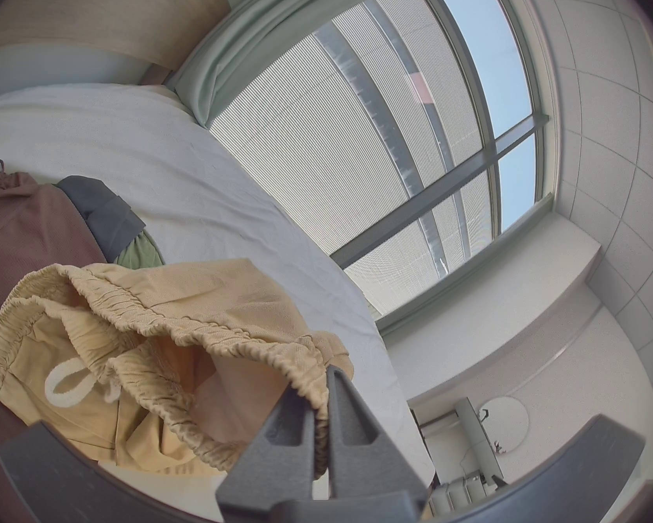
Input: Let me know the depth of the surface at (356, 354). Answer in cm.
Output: It's about 79.7 cm away.
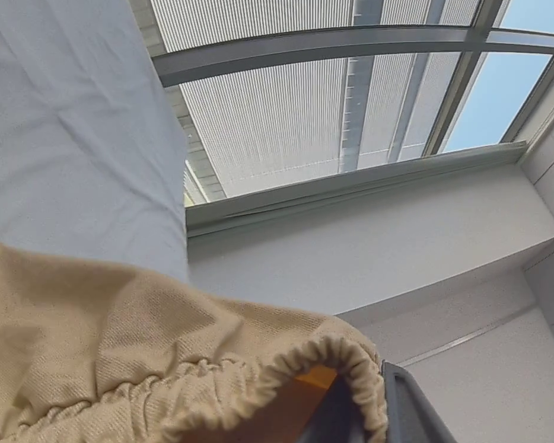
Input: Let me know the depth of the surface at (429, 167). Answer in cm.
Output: It's about 205.6 cm away.
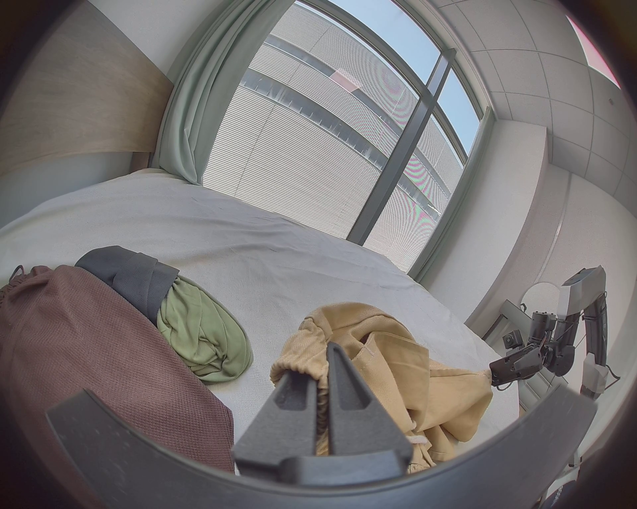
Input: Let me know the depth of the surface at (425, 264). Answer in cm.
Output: It's about 186.5 cm away.
